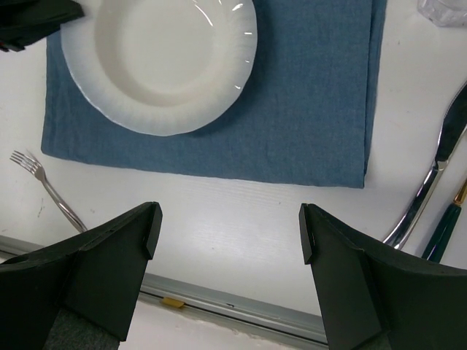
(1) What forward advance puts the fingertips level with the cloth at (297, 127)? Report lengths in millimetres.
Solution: 167
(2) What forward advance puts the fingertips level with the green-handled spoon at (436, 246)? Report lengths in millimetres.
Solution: 49
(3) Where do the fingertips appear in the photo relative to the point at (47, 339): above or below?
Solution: above
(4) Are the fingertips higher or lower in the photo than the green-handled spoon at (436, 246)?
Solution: higher
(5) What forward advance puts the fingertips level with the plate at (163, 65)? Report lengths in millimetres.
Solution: 266
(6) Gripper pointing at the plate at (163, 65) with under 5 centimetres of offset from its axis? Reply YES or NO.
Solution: NO
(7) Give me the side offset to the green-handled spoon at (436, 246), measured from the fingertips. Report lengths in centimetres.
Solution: 20.6 to the right
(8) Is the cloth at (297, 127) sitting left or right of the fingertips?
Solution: right
